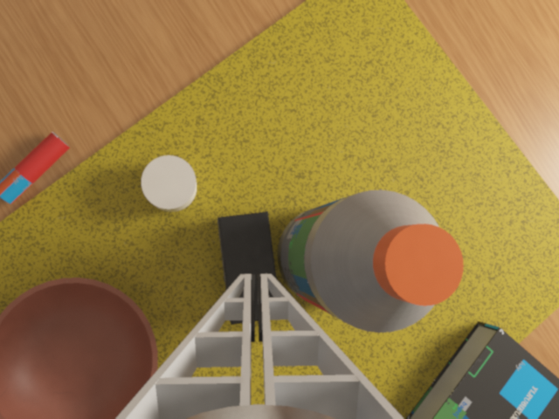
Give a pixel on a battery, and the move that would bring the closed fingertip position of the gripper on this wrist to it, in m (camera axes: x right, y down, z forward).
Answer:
(31, 168), offset (-0.143, -0.051, 0.106)

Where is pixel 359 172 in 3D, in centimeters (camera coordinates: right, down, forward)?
(5.4, -2.5, 32.8)

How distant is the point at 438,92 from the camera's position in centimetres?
34.1

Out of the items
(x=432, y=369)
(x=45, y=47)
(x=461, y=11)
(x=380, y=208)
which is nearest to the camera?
(x=380, y=208)

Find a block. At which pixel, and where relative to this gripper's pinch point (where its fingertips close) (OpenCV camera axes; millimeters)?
[246,250], offset (-11, -1, 110)

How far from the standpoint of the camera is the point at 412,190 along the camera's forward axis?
33.3cm

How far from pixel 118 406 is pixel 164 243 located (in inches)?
3.99

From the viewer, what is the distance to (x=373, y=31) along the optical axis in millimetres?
337

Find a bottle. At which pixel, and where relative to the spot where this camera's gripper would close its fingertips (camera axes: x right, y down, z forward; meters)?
(370, 260), offset (0.045, -0.006, 0.014)

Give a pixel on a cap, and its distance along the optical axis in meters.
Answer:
[169, 183], 0.283 meters

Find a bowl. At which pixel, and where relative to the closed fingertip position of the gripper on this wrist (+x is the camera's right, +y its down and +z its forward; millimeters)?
(67, 353), offset (-121, 62, 108)

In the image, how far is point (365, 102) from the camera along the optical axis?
1.091ft

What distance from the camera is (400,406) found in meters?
0.321

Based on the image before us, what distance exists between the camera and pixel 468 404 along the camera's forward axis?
11.88 inches

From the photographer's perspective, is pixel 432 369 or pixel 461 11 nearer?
pixel 432 369

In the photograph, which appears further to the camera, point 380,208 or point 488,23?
point 488,23

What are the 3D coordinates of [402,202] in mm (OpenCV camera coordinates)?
(55, -3, 216)

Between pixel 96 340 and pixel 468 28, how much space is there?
333 millimetres

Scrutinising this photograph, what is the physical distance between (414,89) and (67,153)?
239mm

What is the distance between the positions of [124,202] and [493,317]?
261 mm

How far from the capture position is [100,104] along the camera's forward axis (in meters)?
0.307

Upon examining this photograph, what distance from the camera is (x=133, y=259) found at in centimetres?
30.1
